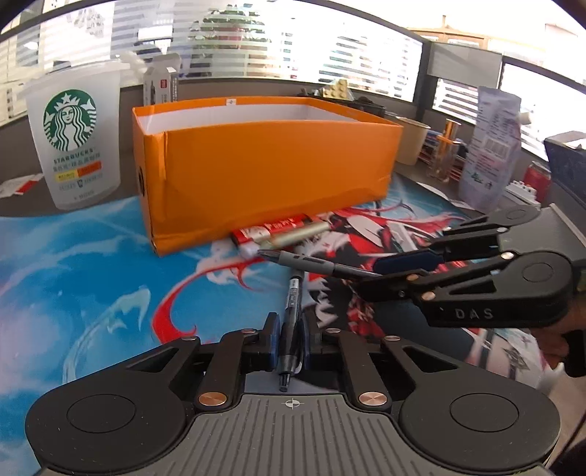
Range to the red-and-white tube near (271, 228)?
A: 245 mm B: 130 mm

A: 245 mm

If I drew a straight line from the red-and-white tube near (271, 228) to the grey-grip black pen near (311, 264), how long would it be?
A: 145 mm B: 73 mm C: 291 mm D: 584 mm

B: 73 mm

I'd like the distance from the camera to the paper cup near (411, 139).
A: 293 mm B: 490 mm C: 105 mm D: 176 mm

B: 490 mm

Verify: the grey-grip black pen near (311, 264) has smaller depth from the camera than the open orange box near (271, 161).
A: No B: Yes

B: Yes

